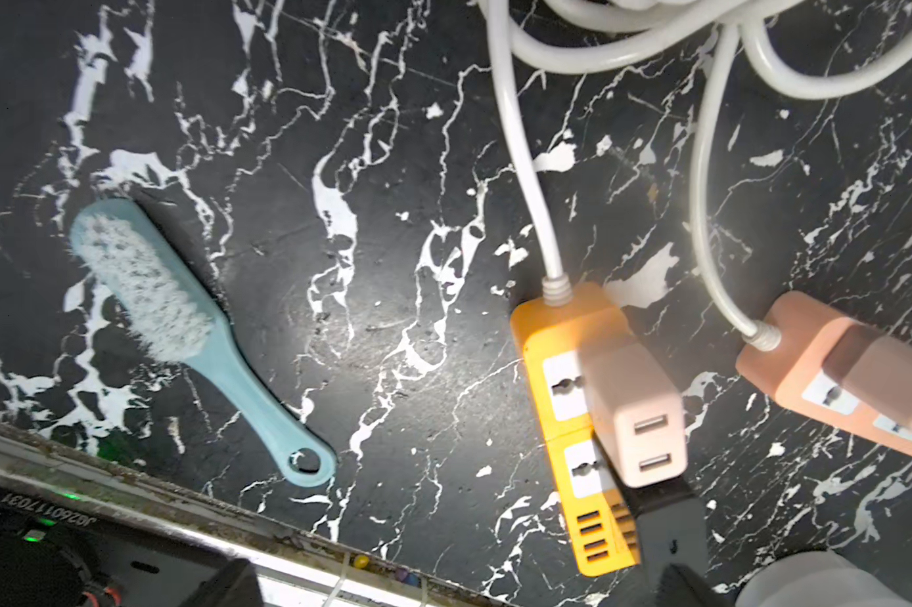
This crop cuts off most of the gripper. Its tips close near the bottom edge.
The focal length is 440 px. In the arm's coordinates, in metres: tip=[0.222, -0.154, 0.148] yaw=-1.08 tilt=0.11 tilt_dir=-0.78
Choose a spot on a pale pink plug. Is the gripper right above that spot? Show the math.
Pale pink plug: at (631, 388)
Going straight down, the gripper lands at: (433, 322)
Offset right in the image ≈ 0.070 m
Offset up in the image ≈ 0.002 m
Image right, in the arm's axes = (cos(yaw), sin(yaw)) = (cos(-1.08), sin(-1.08)) = (0.471, -0.882)
Image up, in the arm's axes = (-sin(yaw), cos(yaw)) = (0.882, 0.471)
Move = offset right × image right + offset up × image up = 0.070 × (0.471, -0.882) + 0.002 × (0.882, 0.471) = (0.035, -0.061) m
Goal = tip + move = (0.222, -0.154) + (0.035, -0.061) = (0.257, -0.215) m
Length of the move = √(0.035² + (-0.061)²) = 0.070 m
Lined up (within 0.02 m)? 0.070 ≥ 0.02, so no
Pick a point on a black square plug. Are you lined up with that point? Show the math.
Black square plug: at (669, 533)
Going straight down, the gripper lands at: (433, 322)
Offset right in the image ≈ 0.089 m
Offset up in the image ≈ -0.054 m
Image right, in the arm's axes = (cos(yaw), sin(yaw)) = (cos(-1.08), sin(-1.08)) = (0.471, -0.882)
Image up, in the arm's axes = (-sin(yaw), cos(yaw)) = (0.882, 0.471)
Move = offset right × image right + offset up × image up = 0.089 × (0.471, -0.882) + (-0.054) × (0.882, 0.471) = (-0.006, -0.104) m
Goal = tip + move = (0.222, -0.154) + (-0.006, -0.104) = (0.216, -0.258) m
Length of the move = √((-0.006)² + (-0.104)²) = 0.104 m
Lined up (within 0.02 m)? 0.104 ≥ 0.02, so no
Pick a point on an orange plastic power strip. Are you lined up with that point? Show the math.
Orange plastic power strip: at (556, 334)
Going straight down, the gripper lands at: (433, 322)
Offset right in the image ≈ 0.053 m
Offset up in the image ≈ 0.006 m (measured parallel to the ground, though from here the point appears below the landing spot)
Image right, in the arm's axes = (cos(yaw), sin(yaw)) = (cos(-1.08), sin(-1.08)) = (0.471, -0.882)
Image up, in the arm's axes = (-sin(yaw), cos(yaw)) = (0.882, 0.471)
Move = offset right × image right + offset up × image up = 0.053 × (0.471, -0.882) + 0.006 × (0.882, 0.471) = (0.030, -0.044) m
Goal = tip + move = (0.222, -0.154) + (0.030, -0.044) = (0.252, -0.198) m
Length of the move = √(0.030² + (-0.044)²) = 0.053 m
Lined up (within 0.02 m)? 0.053 ≥ 0.02, so no
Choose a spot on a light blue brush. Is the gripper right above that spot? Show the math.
Light blue brush: at (173, 321)
Going straight down, the gripper lands at: (433, 322)
Offset right in the image ≈ -0.114 m
Offset up in the image ≈ 0.011 m
Image right, in the arm's axes = (cos(yaw), sin(yaw)) = (cos(-1.08), sin(-1.08)) = (0.471, -0.882)
Image up, in the arm's axes = (-sin(yaw), cos(yaw)) = (0.882, 0.471)
Move = offset right × image right + offset up × image up = -0.114 × (0.471, -0.882) + 0.011 × (0.882, 0.471) = (-0.044, 0.106) m
Goal = tip + move = (0.222, -0.154) + (-0.044, 0.106) = (0.178, -0.048) m
Length of the move = √((-0.044)² + 0.106²) = 0.115 m
Lined up (within 0.02 m)? 0.115 ≥ 0.02, so no
